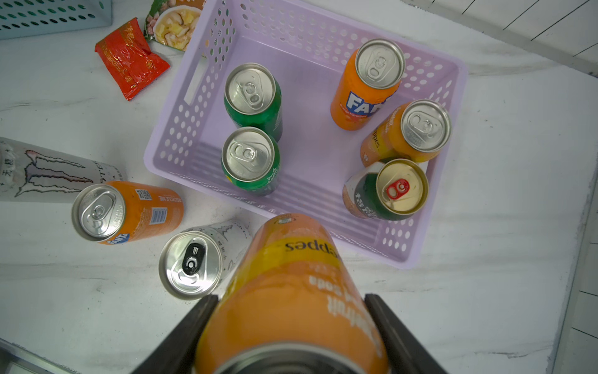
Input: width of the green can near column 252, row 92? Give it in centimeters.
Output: 6.1 centimeters
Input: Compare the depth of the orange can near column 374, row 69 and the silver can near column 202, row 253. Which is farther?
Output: the orange can
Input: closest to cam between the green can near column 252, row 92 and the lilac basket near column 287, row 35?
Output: the green can
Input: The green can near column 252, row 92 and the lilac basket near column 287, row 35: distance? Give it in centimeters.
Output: 15.2 centimeters
